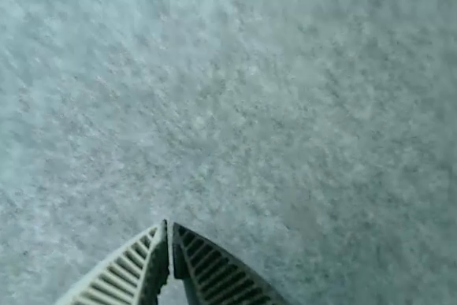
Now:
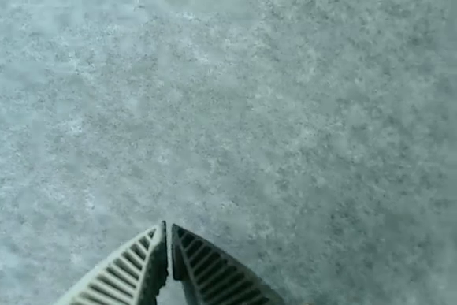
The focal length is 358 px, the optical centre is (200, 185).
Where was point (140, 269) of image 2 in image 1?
on the gripper
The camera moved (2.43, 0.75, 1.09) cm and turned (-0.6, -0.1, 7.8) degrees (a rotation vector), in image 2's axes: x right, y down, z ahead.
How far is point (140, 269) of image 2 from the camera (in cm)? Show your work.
In image 1: it moves with the camera, so can't triangulate
Estimated depth ~ 10.6 cm
